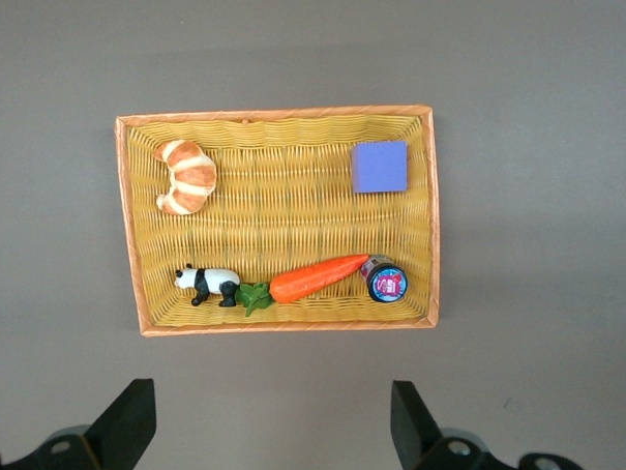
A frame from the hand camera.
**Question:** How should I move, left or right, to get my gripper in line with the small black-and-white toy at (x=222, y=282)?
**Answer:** left

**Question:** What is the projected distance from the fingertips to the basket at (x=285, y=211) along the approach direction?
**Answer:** 41.6 cm

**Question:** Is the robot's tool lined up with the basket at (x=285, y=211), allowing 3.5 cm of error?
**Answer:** no

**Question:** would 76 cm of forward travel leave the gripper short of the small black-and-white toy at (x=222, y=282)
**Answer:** no

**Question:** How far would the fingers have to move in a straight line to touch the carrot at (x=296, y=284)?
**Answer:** 38.8 cm

